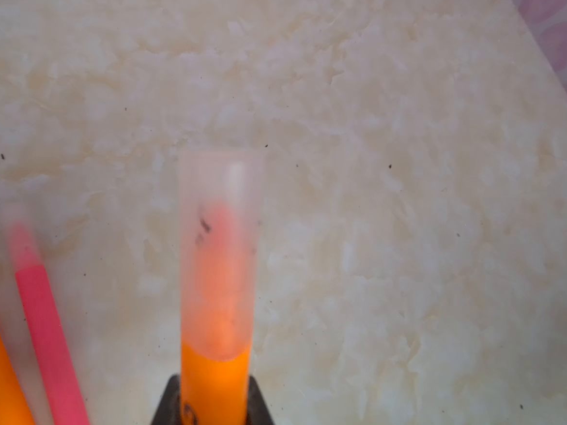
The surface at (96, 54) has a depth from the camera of 211 mm.
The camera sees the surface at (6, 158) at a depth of 165 mm.
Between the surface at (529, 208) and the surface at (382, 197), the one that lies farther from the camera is the surface at (529, 208).
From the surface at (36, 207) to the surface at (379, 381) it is 260 mm.
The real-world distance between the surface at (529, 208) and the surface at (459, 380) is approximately 209 mm.
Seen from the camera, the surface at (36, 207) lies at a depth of 168 mm.
